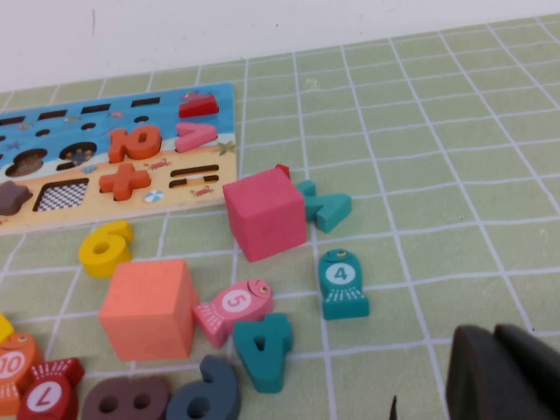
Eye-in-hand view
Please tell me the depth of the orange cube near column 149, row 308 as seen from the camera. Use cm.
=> approximately 25.0 cm
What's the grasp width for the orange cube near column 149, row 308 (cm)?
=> approximately 4.7 cm
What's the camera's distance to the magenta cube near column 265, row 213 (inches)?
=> approximately 11.6 in
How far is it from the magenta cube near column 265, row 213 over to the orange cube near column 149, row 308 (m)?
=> approximately 0.083 m
